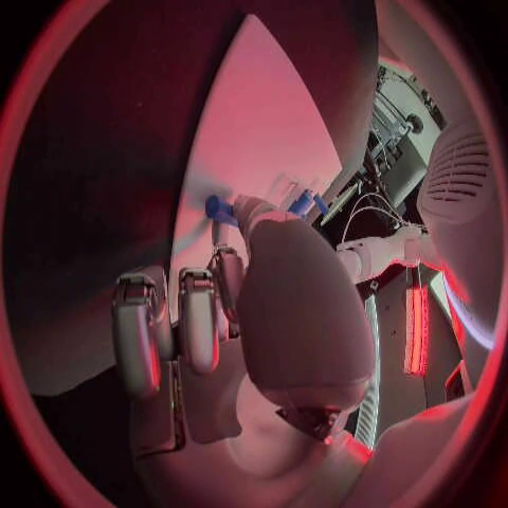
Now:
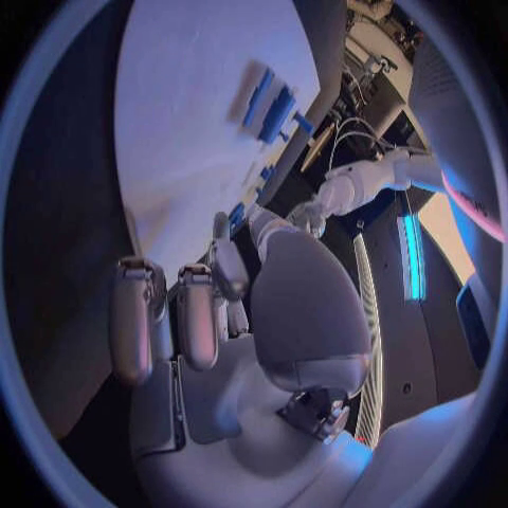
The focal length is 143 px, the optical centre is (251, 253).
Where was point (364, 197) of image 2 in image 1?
[371, 272]
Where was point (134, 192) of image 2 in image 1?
[180, 264]
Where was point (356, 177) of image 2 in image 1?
[364, 252]
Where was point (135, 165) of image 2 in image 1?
[184, 252]
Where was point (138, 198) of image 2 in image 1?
[181, 267]
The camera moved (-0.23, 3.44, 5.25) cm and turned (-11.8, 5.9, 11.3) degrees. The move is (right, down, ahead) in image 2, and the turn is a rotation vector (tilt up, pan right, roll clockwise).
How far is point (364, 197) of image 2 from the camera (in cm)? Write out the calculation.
In image 1: (371, 272)
Lens distortion: too large to triangulate
Depth ≈ 32.7 cm
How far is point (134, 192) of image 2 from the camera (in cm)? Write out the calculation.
In image 1: (180, 264)
Lens distortion: too large to triangulate
Depth ≈ 8.2 cm
